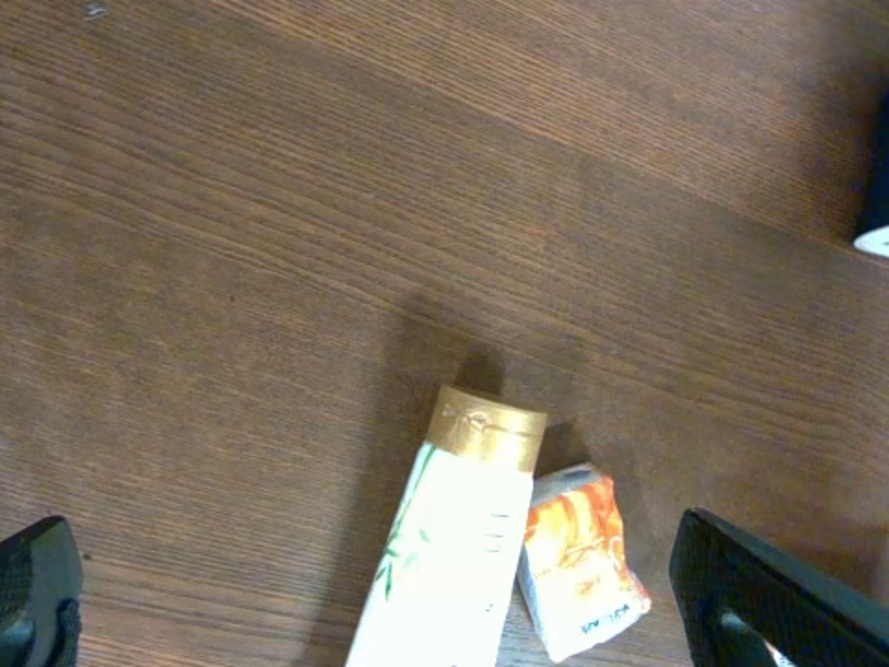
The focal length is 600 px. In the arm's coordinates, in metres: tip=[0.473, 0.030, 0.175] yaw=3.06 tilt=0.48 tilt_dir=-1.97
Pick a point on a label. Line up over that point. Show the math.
Label: at (438, 603)
Where the gripper would land: (312, 405)
Gap right in the picture ≈ 0.049 m
Gap up in the picture ≈ -0.075 m
Picture right, in the arm's axes = (cos(yaw), sin(yaw)) = (cos(3.06), sin(3.06)) = (-0.997, 0.082)
Picture up, in the arm's axes = (-sin(yaw), cos(yaw)) = (-0.082, -0.997)
Move = gap right × picture right + gap up × picture up = 0.049 × (-0.997, 0.082) + (-0.075) × (-0.082, -0.997) = (-0.043, 0.079) m
Target = tip + move = (0.473, 0.030) + (-0.043, 0.079) = (0.430, 0.109) m
Distance to move = √((-0.043)² + 0.079²) = 0.090 m
Lined up before moving (within 0.02 m)? 0.090 ≥ 0.02, so no
